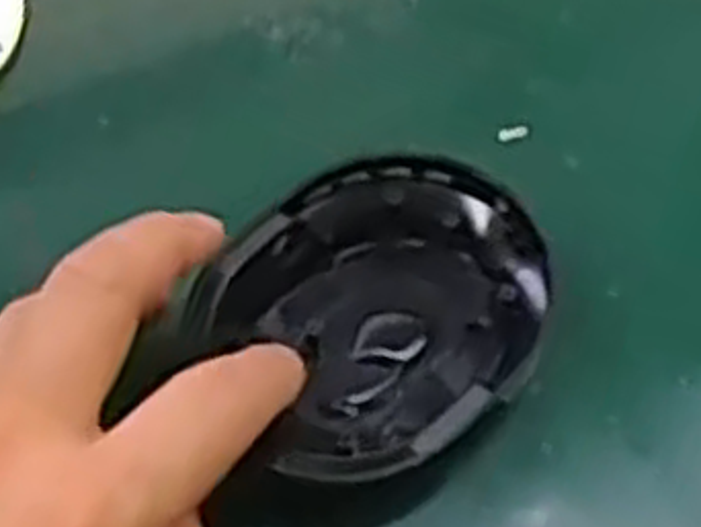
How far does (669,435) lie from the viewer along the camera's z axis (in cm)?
36.1

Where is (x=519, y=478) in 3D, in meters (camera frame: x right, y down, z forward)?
(0.040, 0.051, 0.352)

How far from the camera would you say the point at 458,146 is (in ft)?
1.318

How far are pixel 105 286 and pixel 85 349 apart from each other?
0.014 m

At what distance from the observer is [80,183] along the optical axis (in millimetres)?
391

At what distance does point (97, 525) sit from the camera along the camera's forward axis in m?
0.278

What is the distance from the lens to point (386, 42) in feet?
1.372

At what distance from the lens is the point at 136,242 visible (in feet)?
1.022

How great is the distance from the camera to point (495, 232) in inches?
14.65

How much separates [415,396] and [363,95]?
0.093 metres

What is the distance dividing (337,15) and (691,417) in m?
0.151

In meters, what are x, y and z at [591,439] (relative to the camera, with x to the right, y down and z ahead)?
(0.058, 0.043, 0.358)

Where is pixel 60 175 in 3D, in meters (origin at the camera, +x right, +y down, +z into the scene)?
(-0.076, -0.023, 0.392)

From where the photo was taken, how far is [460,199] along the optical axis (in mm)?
374

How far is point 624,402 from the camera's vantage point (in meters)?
0.364

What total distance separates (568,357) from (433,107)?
0.268ft

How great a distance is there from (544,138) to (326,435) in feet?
0.347
